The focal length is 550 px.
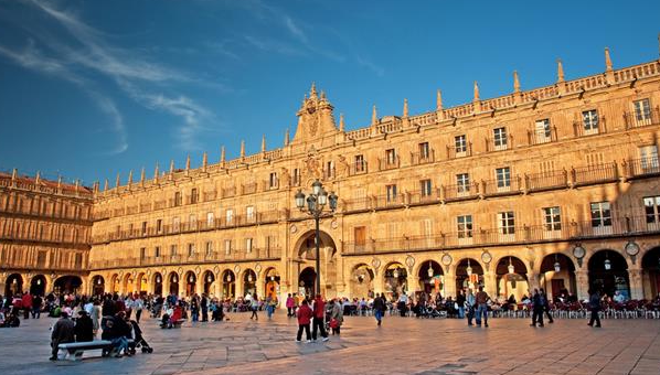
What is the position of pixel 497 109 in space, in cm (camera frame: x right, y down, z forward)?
(1092, -508, 3571)

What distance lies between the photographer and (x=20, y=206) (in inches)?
2312

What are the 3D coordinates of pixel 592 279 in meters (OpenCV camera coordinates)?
(15.81, 5.56, 32.93)

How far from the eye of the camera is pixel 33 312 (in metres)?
29.8

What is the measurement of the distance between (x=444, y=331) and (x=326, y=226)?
79.2ft

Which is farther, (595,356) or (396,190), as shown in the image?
(396,190)

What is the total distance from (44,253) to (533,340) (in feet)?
189

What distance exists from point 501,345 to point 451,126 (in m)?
25.7

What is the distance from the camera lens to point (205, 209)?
52364 millimetres

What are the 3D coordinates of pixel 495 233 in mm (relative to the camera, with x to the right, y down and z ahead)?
(10391, 2885, 34477)

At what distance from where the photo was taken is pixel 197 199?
177 feet

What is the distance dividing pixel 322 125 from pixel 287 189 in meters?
6.02

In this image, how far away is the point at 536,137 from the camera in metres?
34.2

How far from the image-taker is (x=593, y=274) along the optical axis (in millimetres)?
32931

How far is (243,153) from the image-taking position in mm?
50776

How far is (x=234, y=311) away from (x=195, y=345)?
1021 inches

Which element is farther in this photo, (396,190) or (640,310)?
(396,190)

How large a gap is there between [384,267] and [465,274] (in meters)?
5.54

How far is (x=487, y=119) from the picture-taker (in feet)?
119

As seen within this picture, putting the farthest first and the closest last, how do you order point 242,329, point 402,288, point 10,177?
point 10,177, point 402,288, point 242,329

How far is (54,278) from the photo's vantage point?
5991 centimetres

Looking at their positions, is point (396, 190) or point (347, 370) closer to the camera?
point (347, 370)

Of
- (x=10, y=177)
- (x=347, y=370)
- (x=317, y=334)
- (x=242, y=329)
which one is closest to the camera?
(x=347, y=370)
